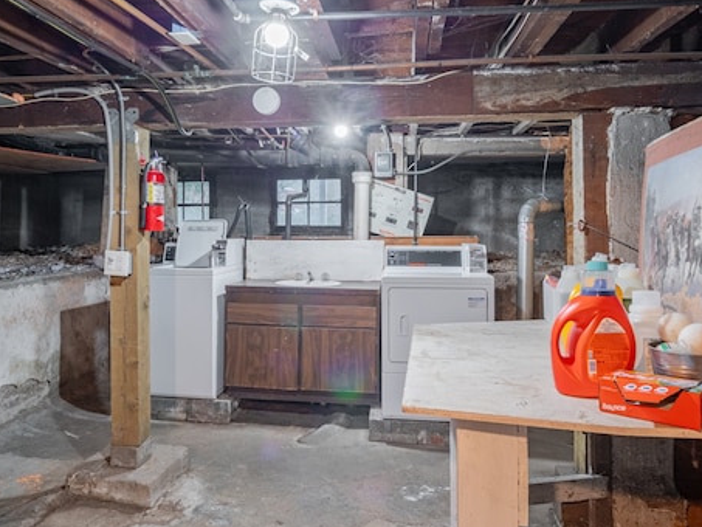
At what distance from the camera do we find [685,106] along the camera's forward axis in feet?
7.78

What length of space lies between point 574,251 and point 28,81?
2.66 meters

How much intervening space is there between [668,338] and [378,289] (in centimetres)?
255

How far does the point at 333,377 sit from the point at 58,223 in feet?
14.1

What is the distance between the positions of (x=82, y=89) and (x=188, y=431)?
7.46 feet

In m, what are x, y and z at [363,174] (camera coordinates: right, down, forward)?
(0.09, -0.69, 4.11)

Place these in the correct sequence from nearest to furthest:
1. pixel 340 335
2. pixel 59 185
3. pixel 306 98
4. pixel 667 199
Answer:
1. pixel 667 199
2. pixel 306 98
3. pixel 340 335
4. pixel 59 185

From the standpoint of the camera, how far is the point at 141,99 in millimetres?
2570

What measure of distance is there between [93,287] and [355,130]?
8.40ft

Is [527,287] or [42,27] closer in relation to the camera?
[42,27]

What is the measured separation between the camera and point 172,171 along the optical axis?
5.50m

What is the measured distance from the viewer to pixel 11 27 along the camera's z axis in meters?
1.81

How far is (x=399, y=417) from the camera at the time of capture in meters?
3.52

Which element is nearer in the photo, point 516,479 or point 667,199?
point 516,479

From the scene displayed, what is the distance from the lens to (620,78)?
2.37 m

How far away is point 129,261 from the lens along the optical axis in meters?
2.51

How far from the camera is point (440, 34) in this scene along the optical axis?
6.62ft

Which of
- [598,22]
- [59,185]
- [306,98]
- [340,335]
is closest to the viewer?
[598,22]

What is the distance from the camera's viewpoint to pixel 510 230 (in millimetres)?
5967

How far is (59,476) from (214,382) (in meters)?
1.16

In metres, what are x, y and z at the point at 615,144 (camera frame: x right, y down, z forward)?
(1.16, -0.53, 2.45)

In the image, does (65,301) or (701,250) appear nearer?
(701,250)

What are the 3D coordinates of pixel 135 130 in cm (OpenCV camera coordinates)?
(-108, -67, 258)
